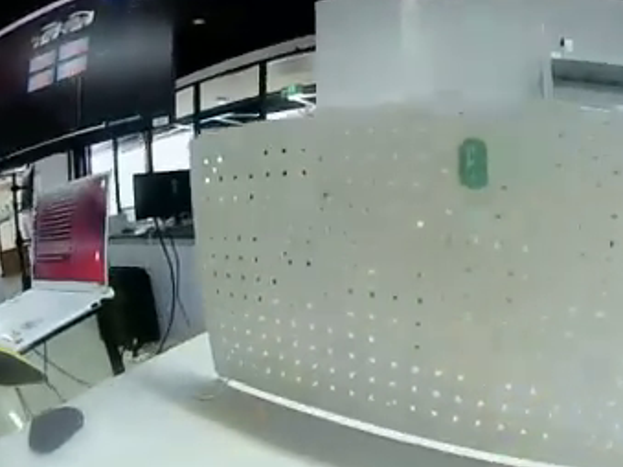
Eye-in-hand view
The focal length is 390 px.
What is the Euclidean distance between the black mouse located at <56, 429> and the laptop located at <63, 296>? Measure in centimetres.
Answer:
37.8 centimetres
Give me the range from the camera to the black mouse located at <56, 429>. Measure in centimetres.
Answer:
It's 40.8 centimetres away.
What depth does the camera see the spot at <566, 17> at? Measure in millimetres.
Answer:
It's roughly 2054 millimetres from the lens.
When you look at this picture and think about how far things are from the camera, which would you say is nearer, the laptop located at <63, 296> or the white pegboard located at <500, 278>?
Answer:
the white pegboard
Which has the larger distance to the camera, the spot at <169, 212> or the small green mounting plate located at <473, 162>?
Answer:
The spot at <169, 212> is deeper.
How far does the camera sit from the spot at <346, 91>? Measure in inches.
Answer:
Roughly 113.2 inches.
